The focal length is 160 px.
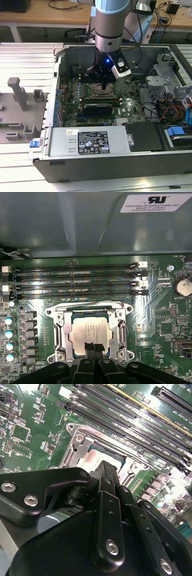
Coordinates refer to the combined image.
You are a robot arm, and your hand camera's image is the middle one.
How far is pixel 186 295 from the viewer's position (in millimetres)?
193

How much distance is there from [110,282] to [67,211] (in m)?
0.114

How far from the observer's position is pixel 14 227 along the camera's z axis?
10.7 cm

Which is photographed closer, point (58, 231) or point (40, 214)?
point (40, 214)

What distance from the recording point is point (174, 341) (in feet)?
0.649

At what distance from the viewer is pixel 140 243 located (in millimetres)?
149

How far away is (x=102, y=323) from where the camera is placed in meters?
0.181

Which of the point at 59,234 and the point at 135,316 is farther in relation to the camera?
the point at 135,316

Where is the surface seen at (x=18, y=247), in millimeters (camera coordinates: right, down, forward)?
(-77, -40, 152)

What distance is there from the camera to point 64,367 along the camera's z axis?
0.103 m

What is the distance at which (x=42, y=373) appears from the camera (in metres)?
0.093

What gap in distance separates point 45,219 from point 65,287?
0.097 meters

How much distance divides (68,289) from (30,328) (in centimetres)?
6.5

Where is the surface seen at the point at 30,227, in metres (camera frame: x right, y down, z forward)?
(-0.047, -0.043, 0.109)

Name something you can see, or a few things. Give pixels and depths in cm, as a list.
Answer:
- cpu (87, 330): 17.9 cm

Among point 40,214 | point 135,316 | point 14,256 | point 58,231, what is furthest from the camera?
point 135,316

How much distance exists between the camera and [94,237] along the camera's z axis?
12.7 centimetres

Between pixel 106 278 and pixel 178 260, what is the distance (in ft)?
0.299
